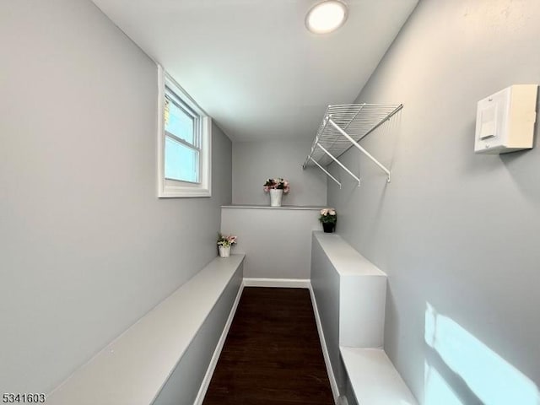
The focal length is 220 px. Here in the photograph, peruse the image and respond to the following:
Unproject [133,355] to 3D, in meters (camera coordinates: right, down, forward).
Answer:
(-0.68, 0.77, 1.10)

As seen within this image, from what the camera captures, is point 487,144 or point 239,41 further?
point 239,41

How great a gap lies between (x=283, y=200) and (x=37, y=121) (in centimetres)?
312

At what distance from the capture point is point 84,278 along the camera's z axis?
1012 mm

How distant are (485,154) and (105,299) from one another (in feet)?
5.46

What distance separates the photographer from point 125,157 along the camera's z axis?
1250 mm

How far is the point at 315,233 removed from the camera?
115 inches

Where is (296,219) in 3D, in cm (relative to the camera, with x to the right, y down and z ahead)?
(38, 25, 316)

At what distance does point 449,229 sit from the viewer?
0.77 m

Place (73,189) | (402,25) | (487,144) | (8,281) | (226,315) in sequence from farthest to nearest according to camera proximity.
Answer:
(226,315) → (402,25) → (73,189) → (8,281) → (487,144)

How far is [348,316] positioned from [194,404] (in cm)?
107

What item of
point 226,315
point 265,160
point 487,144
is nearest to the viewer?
point 487,144

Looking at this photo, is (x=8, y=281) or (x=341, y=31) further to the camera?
(x=341, y=31)

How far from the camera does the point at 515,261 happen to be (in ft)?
1.77

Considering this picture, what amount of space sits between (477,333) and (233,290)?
2.19 meters

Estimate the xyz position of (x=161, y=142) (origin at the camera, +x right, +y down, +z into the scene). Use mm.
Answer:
(-774, -430, 1567)

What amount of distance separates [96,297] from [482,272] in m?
1.55

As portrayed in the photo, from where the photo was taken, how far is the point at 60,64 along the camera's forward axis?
90cm

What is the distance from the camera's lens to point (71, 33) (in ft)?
3.08

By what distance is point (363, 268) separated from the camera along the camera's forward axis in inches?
55.5

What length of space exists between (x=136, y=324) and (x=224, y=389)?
2.49 feet

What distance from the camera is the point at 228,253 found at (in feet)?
9.84

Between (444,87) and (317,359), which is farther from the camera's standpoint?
(317,359)
